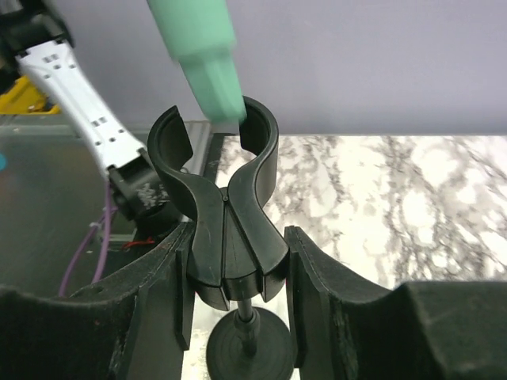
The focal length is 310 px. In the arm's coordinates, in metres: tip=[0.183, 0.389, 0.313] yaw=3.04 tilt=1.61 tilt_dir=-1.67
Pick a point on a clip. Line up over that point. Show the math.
Clip: at (230, 209)
Spot straight below the gripper: (242, 232)
Error right in the picture ≈ -0.003 m
Error up in the picture ≈ -0.006 m (measured parallel to the ground, though from here the point appears above the landing spot)
Picture right, in the arm's axes = (cos(yaw), sin(yaw)) = (cos(3.04), sin(3.04)) = (-0.995, 0.101)
Picture up, in the arm's axes = (-sin(yaw), cos(yaw)) = (-0.101, -0.995)
Move = error right * picture right + error up * picture up = -0.003 * (-0.995, 0.101) + (-0.006) * (-0.101, -0.995) = (0.004, 0.006) m
Target = tip + move = (0.183, 0.389) + (0.004, 0.006) = (0.187, 0.395) m
Distance to move = sqrt(0.004^2 + 0.006^2) = 0.007 m
Lined up before moving (within 0.02 m)? 0.007 < 0.02, so yes
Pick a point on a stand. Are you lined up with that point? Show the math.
Stand: at (247, 344)
Spot straight below the gripper: (242, 232)
Error right in the picture ≈ -0.010 m
Error up in the picture ≈ 0.025 m (measured parallel to the ground, though from here the point appears below the landing spot)
Picture right, in the arm's axes = (cos(yaw), sin(yaw)) = (cos(3.04), sin(3.04)) = (-0.995, 0.101)
Picture up, in the arm's axes = (-sin(yaw), cos(yaw)) = (-0.101, -0.995)
Move = error right * picture right + error up * picture up = -0.010 * (-0.995, 0.101) + 0.025 * (-0.101, -0.995) = (0.007, -0.026) m
Target = tip + move = (0.183, 0.389) + (0.007, -0.026) = (0.190, 0.363) m
Distance to move = sqrt(0.007^2 + (-0.026)^2) = 0.027 m
Lined up (within 0.02 m)? 0.027 >= 0.02, so no
